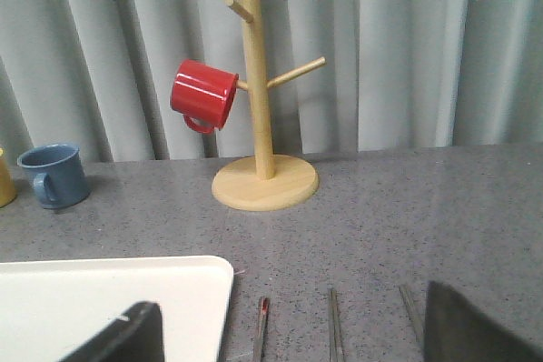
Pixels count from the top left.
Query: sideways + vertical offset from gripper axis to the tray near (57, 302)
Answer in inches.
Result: Left 9.0 inches / down 6.7 inches
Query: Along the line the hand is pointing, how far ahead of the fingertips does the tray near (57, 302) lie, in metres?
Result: 0.279 metres
